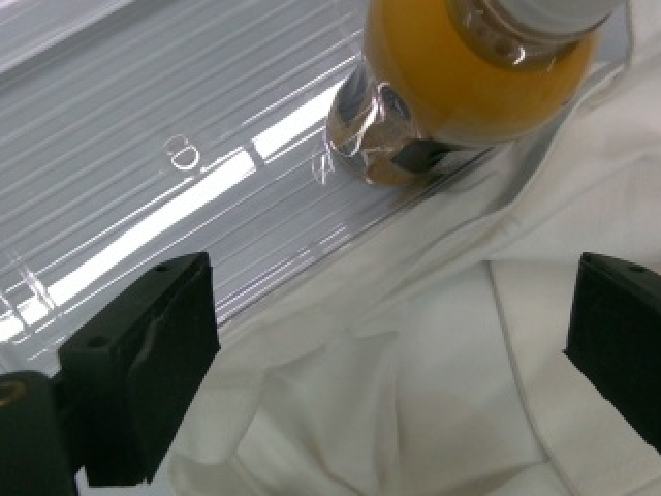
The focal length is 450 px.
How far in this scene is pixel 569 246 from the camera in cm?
18.5

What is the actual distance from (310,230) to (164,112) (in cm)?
9.3

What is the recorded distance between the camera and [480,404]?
24.9 cm

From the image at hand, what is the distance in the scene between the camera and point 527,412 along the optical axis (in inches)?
9.82

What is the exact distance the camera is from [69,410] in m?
0.064

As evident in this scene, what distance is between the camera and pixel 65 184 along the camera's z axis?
22.1cm

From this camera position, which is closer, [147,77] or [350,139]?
[350,139]

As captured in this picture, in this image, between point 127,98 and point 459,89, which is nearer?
point 459,89

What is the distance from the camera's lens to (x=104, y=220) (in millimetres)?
223

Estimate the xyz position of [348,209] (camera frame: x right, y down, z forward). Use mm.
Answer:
(9, -20, 235)

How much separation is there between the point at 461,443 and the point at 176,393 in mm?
214

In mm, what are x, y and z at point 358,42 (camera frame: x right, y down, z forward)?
(15, -107, 233)

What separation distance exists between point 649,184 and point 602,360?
123 millimetres

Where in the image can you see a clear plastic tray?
(116, 176)

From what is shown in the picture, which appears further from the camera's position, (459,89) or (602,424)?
(602,424)

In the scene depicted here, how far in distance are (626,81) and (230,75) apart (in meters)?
0.181

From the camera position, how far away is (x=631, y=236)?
0.590 ft

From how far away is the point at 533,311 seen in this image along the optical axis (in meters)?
0.249
